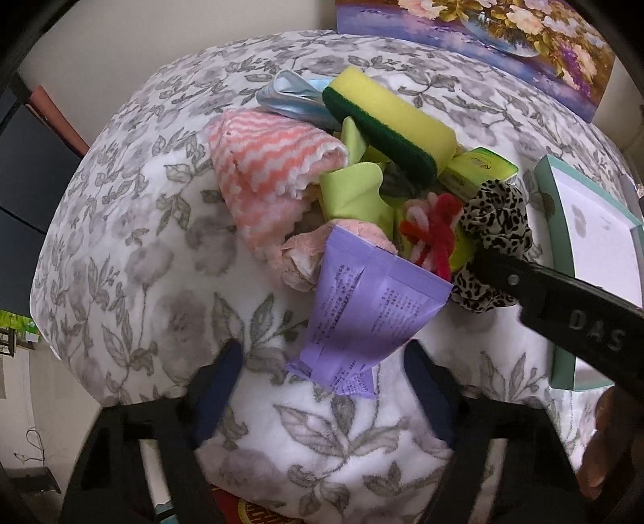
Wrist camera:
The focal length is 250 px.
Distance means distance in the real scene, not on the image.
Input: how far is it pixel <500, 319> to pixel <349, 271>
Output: 13 centimetres.
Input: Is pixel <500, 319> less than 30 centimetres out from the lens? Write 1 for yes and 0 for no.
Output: 1
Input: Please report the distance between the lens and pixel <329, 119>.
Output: 19 centimetres.
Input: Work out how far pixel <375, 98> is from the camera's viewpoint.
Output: 12 centimetres.
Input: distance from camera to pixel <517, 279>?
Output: 9 centimetres.
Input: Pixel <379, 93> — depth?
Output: 12 centimetres.
